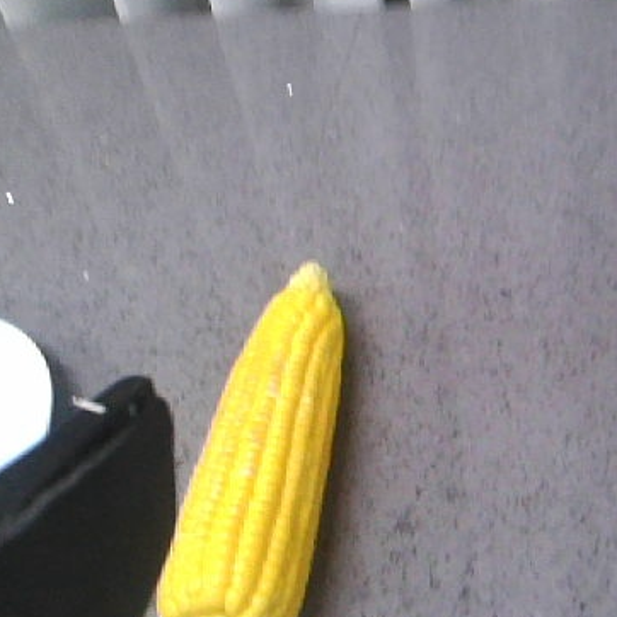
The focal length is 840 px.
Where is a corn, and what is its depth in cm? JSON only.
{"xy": [237, 561], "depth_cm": 27.3}
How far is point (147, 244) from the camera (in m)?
0.48
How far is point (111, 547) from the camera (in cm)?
9.6
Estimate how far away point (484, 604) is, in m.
0.30
